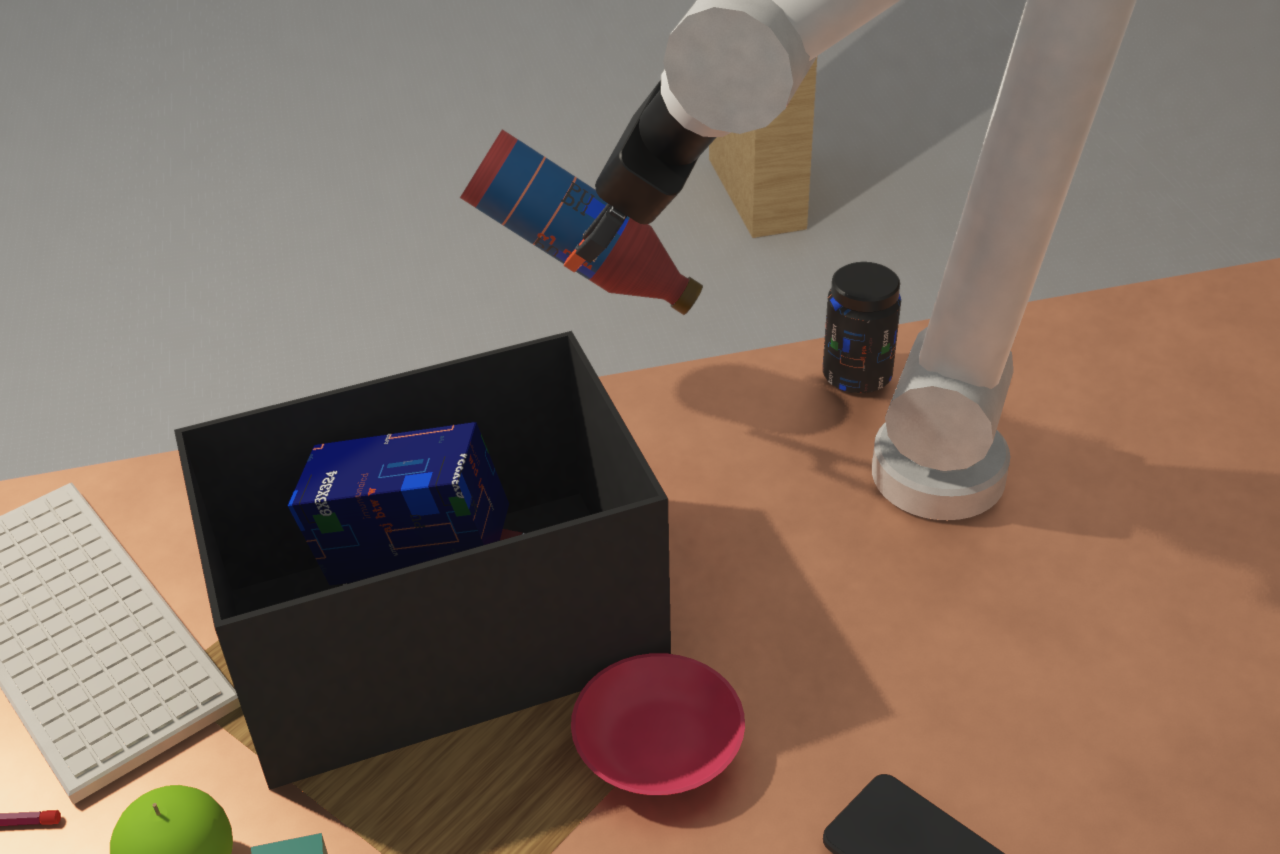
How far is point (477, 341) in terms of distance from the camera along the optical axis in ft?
9.518

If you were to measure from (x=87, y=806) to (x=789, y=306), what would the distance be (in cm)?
215.8

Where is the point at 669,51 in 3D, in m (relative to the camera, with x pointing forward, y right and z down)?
(0.894, 0.018, -0.235)

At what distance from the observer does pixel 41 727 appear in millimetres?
1017

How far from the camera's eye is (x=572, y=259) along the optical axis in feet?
3.748

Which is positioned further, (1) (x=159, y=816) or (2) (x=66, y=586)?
(2) (x=66, y=586)

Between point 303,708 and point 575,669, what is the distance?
0.637 ft

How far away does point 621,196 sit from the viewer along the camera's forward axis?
1039 millimetres

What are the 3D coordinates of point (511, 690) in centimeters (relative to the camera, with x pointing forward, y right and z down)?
(101.7, -9.2, 18.8)

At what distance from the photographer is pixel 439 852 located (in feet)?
3.111

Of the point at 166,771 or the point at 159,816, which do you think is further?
the point at 166,771

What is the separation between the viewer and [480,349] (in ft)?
9.452

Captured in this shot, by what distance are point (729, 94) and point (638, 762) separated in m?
0.456

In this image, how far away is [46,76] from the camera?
3.829m

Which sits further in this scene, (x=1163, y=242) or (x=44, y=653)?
(x=1163, y=242)

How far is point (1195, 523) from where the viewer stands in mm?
1159

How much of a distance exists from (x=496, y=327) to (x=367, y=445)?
1.918 meters
